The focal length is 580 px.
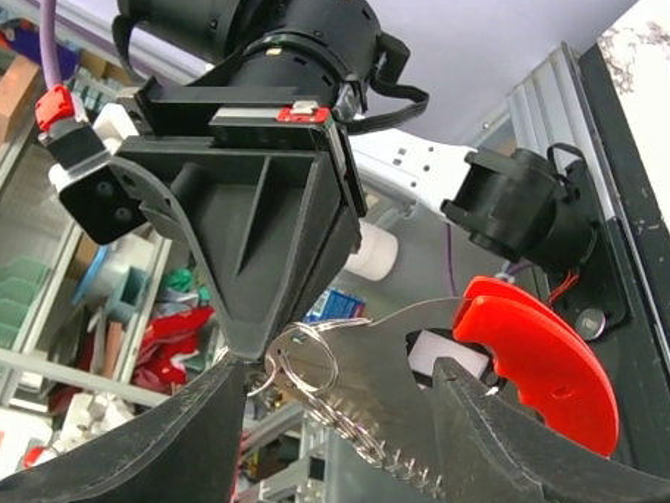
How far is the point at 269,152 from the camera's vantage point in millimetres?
222

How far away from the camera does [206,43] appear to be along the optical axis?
0.964ft

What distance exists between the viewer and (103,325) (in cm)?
206.3

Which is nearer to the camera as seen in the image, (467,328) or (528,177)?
(467,328)

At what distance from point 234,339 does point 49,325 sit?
2054 mm

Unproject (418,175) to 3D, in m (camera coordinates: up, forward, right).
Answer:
(0.066, 0.512, 0.074)

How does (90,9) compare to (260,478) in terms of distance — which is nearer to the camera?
(90,9)

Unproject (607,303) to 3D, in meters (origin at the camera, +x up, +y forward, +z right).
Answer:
(-0.045, 0.491, 0.238)

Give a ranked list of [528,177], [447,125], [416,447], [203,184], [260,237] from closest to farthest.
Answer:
1. [416,447]
2. [260,237]
3. [203,184]
4. [528,177]
5. [447,125]

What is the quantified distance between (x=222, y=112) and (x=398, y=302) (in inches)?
23.80

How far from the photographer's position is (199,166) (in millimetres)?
237

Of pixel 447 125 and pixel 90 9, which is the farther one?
pixel 447 125

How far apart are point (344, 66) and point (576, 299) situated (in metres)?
0.354

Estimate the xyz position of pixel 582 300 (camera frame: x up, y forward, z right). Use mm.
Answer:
(-45, 517, 227)

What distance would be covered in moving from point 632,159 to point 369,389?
1.567 ft

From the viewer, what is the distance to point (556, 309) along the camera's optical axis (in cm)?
54.1

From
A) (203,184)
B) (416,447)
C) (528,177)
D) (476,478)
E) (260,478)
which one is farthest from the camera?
(260,478)

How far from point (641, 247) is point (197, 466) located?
1.607 ft

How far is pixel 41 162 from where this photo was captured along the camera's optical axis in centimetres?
234.8

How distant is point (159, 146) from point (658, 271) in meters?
0.415

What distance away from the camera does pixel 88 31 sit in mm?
701

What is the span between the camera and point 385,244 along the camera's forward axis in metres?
0.852

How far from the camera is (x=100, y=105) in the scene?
2.584 meters
